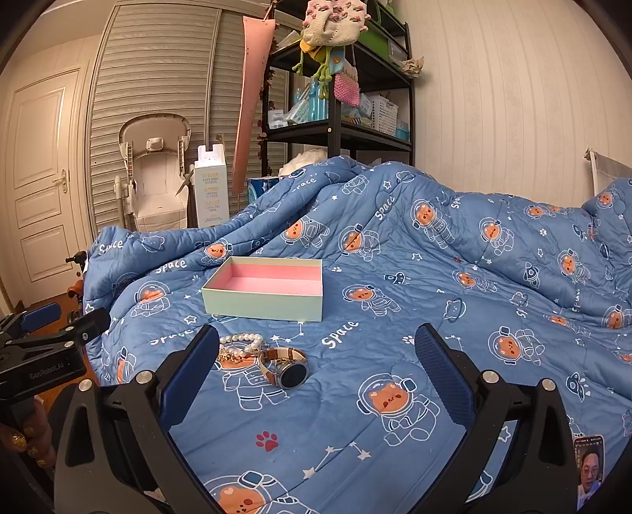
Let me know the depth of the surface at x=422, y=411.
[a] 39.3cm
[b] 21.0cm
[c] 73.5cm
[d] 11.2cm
[b]
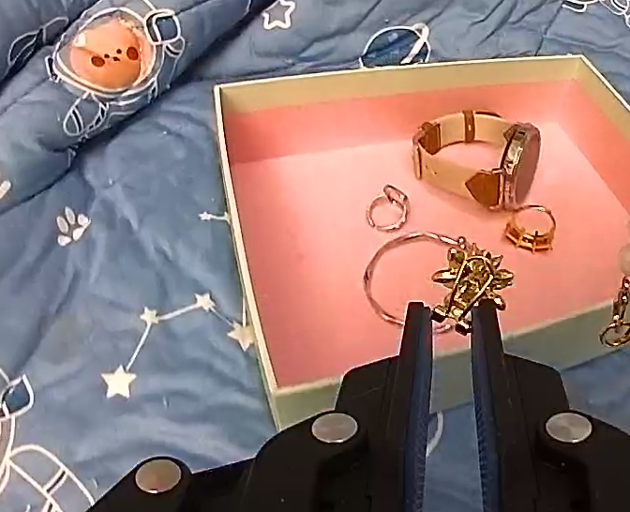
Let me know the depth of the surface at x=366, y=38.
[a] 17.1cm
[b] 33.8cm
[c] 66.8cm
[b]
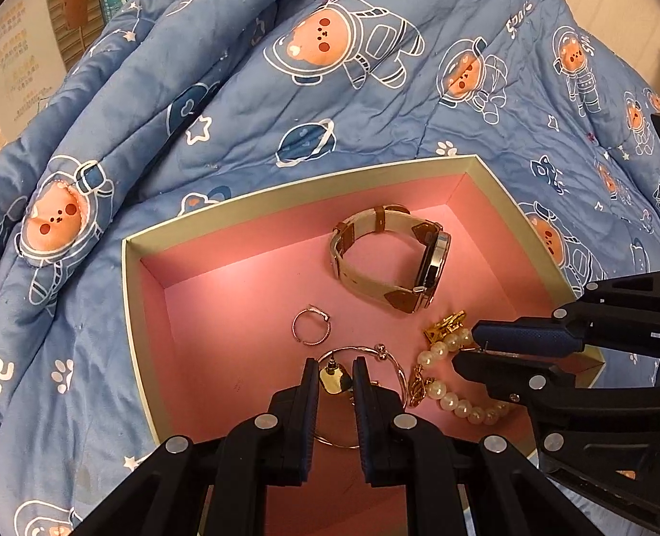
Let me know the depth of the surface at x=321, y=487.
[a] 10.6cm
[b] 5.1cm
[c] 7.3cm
[a]
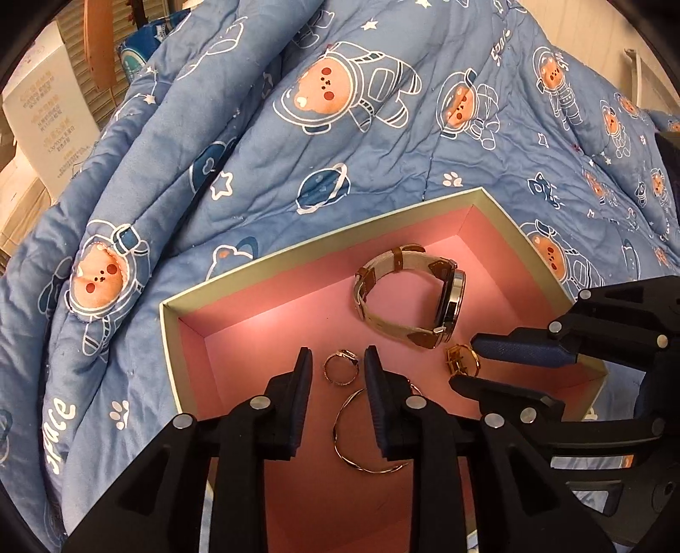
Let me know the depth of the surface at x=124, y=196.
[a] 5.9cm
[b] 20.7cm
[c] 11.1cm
[c]
